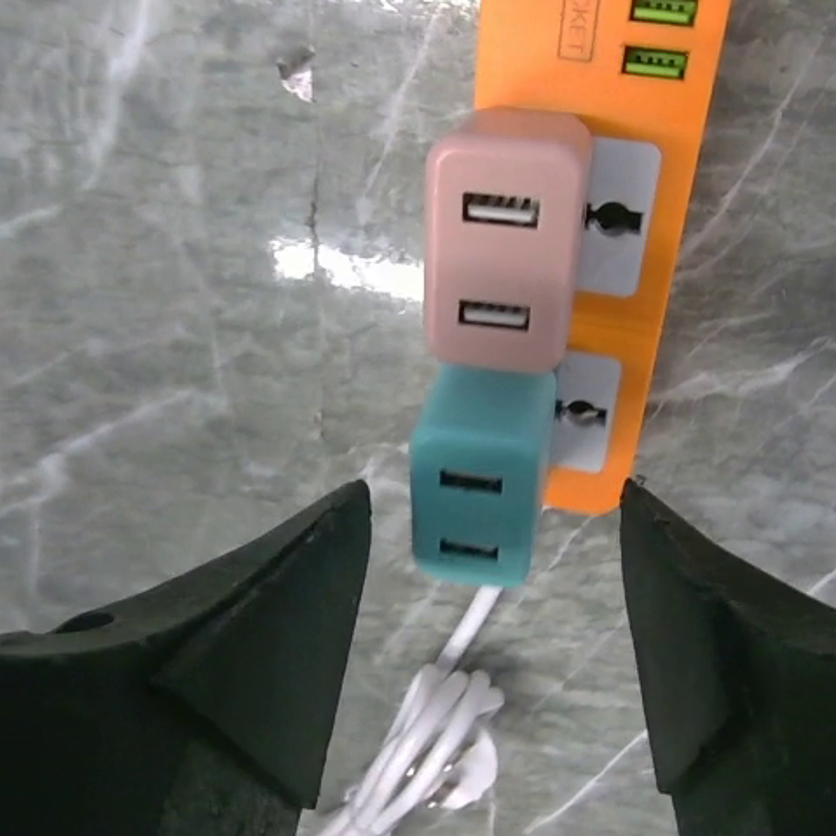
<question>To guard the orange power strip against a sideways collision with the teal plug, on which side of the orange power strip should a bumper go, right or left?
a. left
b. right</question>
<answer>a</answer>
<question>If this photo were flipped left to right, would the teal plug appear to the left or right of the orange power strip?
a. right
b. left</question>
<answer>a</answer>
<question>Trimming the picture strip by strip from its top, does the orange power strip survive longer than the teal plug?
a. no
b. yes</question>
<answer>a</answer>
